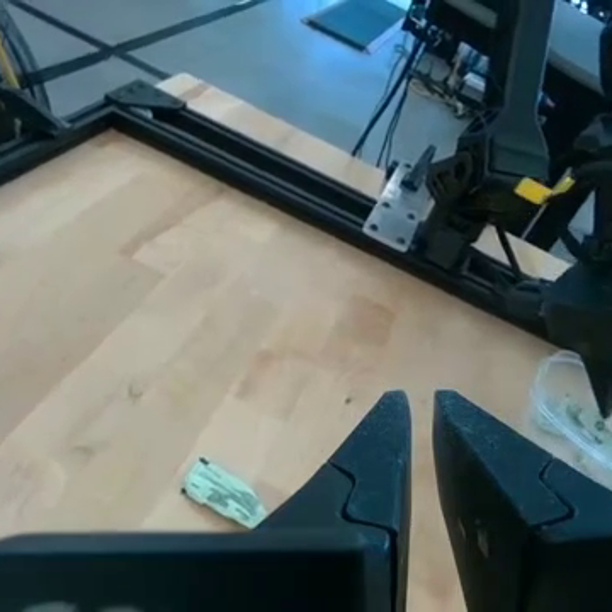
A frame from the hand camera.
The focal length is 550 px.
Operator: Horizontal and vertical move so the jaws point at the sachet at (223, 490)? Give it in m.
Robot: Left by 0.098 m, down by 0.160 m
Operator: How far must the jaws travel forward to reach the level of the sachet at (223, 490)? Give it in m.
Robot: 0.180 m
